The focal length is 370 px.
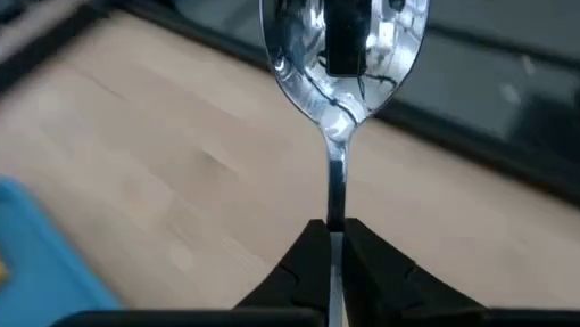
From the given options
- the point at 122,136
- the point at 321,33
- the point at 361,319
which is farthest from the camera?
the point at 122,136

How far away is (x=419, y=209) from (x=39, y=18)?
2.261 ft

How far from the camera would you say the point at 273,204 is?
313 millimetres

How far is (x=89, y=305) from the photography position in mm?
300

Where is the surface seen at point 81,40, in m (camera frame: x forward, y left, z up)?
(0.567, 0.318, 0.187)

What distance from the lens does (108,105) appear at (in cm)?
45.4

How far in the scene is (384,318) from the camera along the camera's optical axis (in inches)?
2.44

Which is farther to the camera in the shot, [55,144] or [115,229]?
[55,144]

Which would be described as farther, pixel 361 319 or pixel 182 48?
pixel 182 48

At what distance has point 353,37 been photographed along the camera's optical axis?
0.097 m

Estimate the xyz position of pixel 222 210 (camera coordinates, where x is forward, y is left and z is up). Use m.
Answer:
(0.323, 0.059, -0.041)

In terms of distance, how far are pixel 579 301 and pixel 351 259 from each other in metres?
0.220

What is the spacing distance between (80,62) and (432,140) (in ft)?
1.610

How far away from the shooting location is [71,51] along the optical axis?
55.4 cm

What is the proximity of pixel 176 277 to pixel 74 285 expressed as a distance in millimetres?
97

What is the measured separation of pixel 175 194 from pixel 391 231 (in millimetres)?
198

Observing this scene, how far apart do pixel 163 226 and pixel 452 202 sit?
24.3 centimetres

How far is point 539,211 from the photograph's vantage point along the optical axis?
253mm

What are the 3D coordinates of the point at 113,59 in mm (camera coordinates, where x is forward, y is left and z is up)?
(512, 244, 142)

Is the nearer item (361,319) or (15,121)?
(361,319)

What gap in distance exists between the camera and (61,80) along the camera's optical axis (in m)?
0.514

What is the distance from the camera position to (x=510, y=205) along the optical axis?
0.857 feet

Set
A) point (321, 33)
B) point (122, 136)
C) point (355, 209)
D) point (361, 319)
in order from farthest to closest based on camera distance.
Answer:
point (122, 136)
point (355, 209)
point (321, 33)
point (361, 319)
